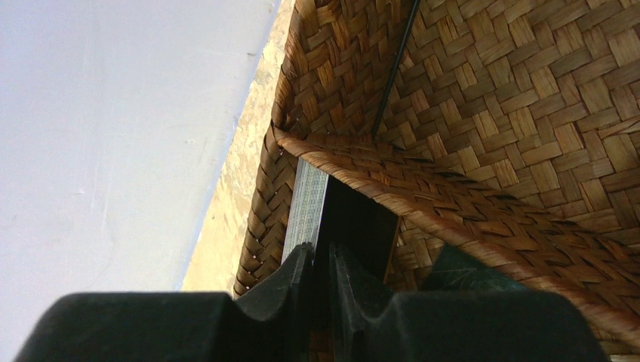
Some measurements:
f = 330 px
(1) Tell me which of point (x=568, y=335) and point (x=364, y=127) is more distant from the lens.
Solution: Point (x=364, y=127).
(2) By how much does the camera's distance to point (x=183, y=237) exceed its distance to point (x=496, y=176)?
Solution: 18.3cm.
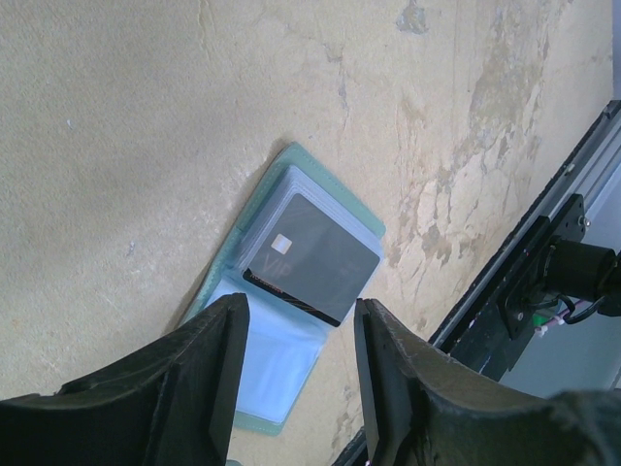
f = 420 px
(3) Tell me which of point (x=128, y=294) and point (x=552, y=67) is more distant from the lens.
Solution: Point (x=552, y=67).
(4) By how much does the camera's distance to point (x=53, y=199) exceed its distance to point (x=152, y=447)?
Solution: 10.8cm.
